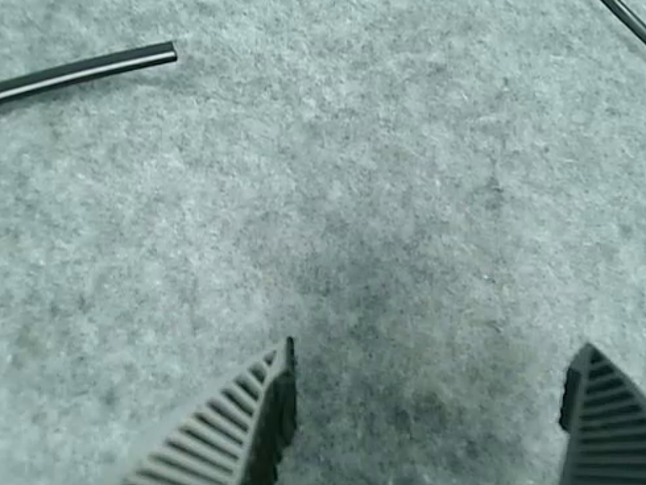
Please compare the surface at [485, 91] and the surface at [190, 95] and say which is nearer to the camera.
the surface at [190, 95]

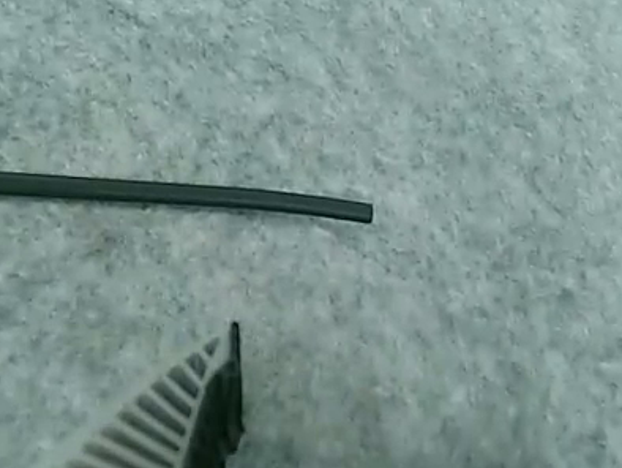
Please compare the surface at [89, 301] and the surface at [611, 326] and say which is nearer to the camera.
the surface at [89, 301]

